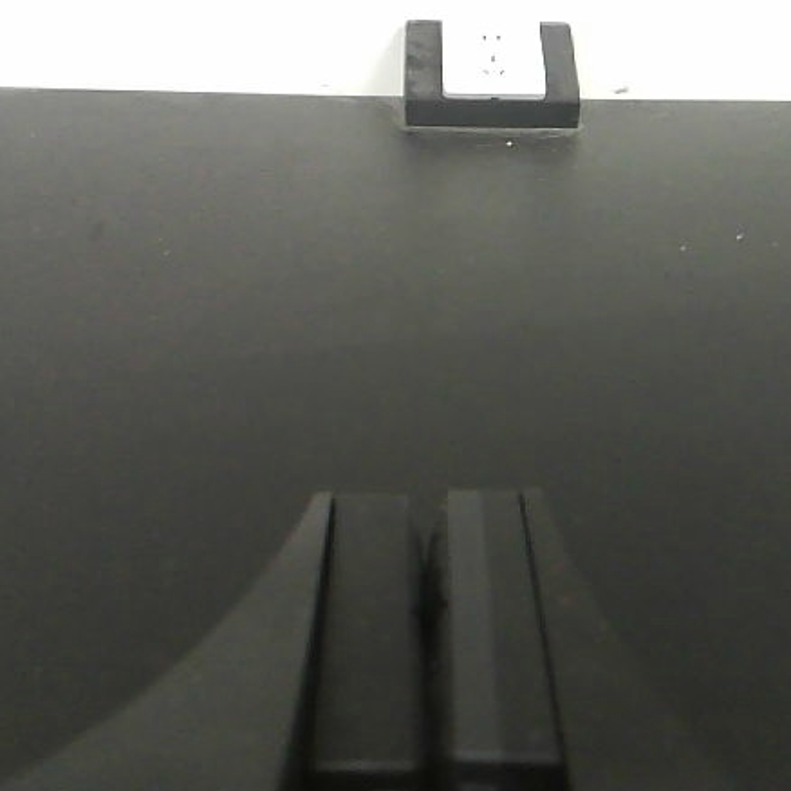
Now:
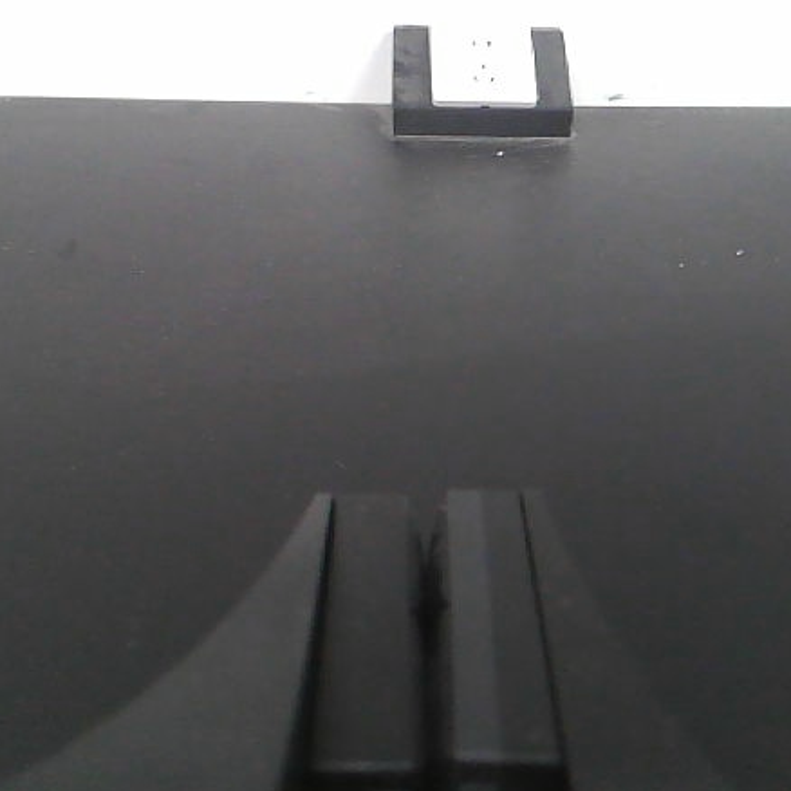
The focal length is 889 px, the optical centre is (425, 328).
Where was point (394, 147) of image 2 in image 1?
[407, 137]
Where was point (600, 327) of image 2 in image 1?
[604, 305]
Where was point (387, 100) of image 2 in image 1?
[399, 92]
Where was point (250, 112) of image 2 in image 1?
[267, 104]
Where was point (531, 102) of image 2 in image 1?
[540, 94]
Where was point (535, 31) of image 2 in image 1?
[544, 26]
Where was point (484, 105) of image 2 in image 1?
[494, 97]
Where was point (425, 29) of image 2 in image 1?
[437, 24]
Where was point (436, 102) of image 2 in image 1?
[446, 94]
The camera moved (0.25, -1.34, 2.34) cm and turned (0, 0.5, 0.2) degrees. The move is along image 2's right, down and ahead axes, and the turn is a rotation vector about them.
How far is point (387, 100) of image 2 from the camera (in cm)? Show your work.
Same point in image 1: (399, 92)
Lens distortion: small
Without the rotation = (399, 92) rotated by (0, -0.5, -0.2) degrees = (390, 92)
Shift in y = 92 - 100 = -8 px, too small to triangulate
Depth ≈ 79.9 cm
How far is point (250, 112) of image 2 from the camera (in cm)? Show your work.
Same point in image 1: (267, 104)
Lens distortion: small
Without the rotation = (267, 104) rotated by (0, -0.5, -0.2) degrees = (258, 104)
Shift in x = 258 - 250 = 8 px, too small to triangulate
Depth ≈ 75.7 cm
